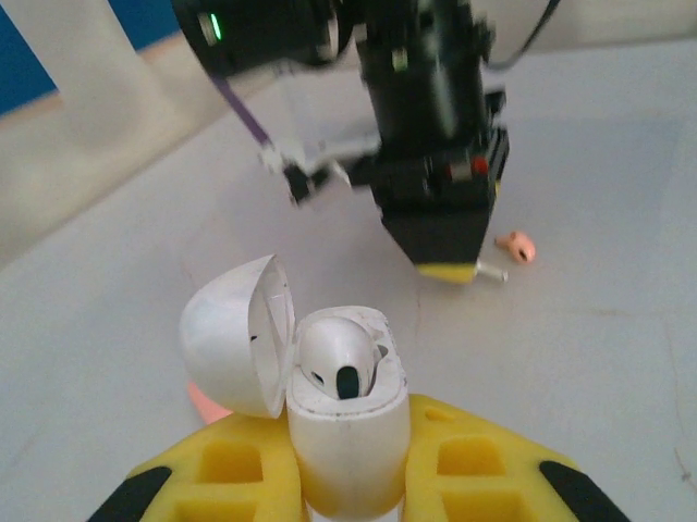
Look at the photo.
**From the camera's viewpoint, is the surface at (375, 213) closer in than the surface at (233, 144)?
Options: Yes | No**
Yes

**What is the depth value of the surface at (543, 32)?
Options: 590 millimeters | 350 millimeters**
590 millimeters

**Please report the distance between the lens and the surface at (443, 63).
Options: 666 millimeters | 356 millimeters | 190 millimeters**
190 millimeters

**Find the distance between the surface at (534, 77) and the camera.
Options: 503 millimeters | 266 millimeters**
503 millimeters

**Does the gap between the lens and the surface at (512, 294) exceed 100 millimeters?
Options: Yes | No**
Yes

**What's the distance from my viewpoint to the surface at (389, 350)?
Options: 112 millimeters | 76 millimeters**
76 millimeters

